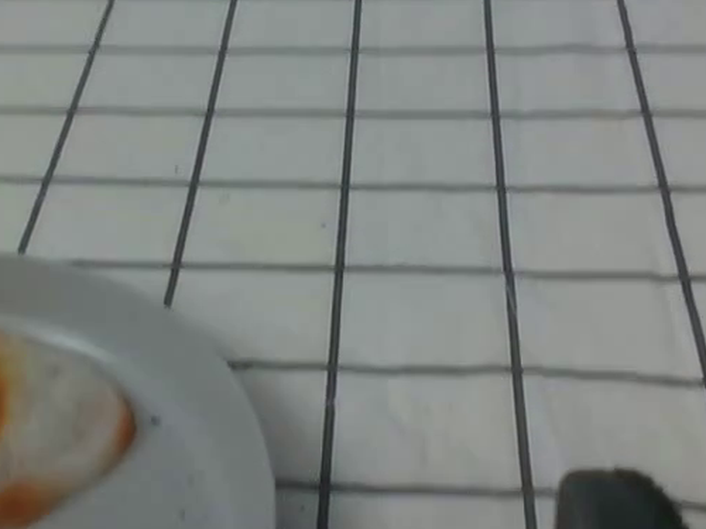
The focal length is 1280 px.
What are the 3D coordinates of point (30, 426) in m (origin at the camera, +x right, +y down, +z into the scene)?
(-0.079, 0.040, 0.310)

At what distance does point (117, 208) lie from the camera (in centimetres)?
39.1

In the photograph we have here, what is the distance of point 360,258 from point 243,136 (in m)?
0.074

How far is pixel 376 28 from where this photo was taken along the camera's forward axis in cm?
47.0

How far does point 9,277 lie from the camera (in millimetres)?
344

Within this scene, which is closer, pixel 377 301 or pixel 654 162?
pixel 377 301

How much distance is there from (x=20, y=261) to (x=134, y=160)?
0.078 metres

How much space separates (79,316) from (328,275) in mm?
72

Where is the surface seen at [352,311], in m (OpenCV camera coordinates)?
(0.000, 0.013, 0.354)

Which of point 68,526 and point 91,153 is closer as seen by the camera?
point 68,526

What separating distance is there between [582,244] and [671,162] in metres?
0.051

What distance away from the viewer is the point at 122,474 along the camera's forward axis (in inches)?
12.05

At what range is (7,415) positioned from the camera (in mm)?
312

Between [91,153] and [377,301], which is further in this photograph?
[91,153]

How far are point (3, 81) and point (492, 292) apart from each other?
19.8 cm

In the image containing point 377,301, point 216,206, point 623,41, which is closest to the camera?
point 377,301

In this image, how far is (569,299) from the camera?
1.173 ft

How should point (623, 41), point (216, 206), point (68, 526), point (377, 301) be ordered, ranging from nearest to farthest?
point (68, 526)
point (377, 301)
point (216, 206)
point (623, 41)

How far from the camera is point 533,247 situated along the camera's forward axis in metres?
0.375

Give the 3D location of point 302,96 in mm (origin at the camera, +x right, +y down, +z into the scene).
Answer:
(-17, -58, 438)

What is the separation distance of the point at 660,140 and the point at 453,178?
0.068 meters

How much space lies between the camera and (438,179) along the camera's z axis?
401 millimetres

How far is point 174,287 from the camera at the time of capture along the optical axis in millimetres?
362
